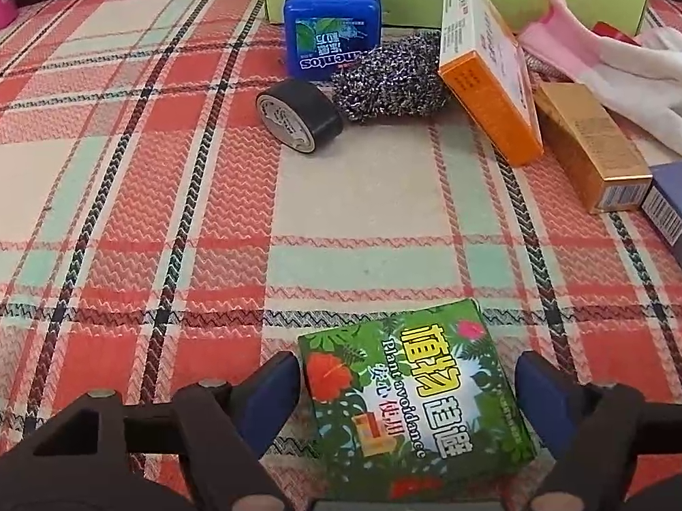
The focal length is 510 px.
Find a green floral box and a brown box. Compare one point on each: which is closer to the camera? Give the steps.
Green floral box: pixel (411, 395), depth ≈ 13.9 cm
Brown box: pixel (597, 156), depth ≈ 22.9 cm
Comparison: 13.9 < 22.9
Answer: green floral box
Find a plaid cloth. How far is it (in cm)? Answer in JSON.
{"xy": [101, 217], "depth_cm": 20.9}
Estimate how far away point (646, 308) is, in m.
0.199
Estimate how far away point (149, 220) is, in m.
0.211
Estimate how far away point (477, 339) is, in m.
0.151
